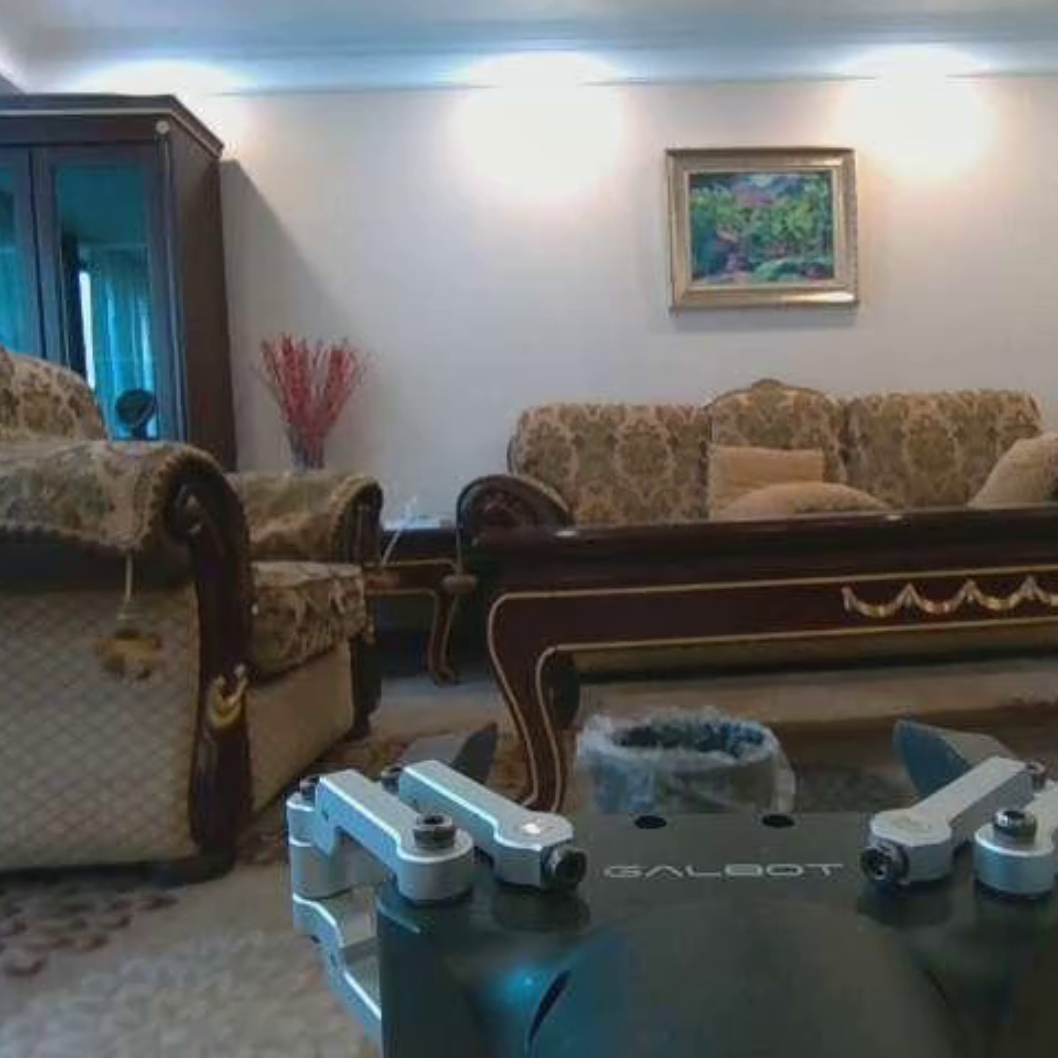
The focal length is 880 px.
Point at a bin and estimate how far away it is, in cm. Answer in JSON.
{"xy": [642, 765], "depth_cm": 96.0}
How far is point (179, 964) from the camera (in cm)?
110.5
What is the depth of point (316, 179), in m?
3.589
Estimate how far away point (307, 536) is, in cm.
204.2
